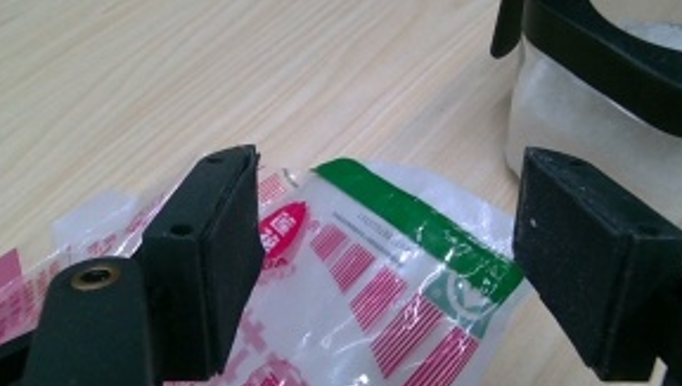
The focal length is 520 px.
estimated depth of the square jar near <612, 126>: 15 centimeters
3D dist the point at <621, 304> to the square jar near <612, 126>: 9 centimeters
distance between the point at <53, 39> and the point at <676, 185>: 34 centimeters
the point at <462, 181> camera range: 21 centimeters
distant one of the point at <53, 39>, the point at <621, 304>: the point at <53, 39>
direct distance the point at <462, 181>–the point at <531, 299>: 6 centimeters
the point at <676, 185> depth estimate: 15 centimeters
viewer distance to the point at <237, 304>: 9 centimeters
